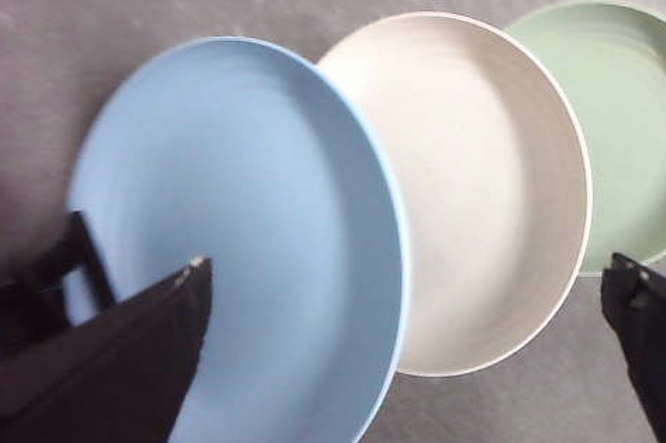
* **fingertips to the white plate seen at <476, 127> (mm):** 240
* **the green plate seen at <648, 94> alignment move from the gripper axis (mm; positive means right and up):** 174, -55
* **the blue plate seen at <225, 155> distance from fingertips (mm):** 208
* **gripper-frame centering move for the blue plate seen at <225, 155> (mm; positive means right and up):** -92, -43
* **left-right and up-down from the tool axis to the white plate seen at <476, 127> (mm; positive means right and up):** 38, -45
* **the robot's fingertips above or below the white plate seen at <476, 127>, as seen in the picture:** below
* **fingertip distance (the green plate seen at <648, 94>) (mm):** 384
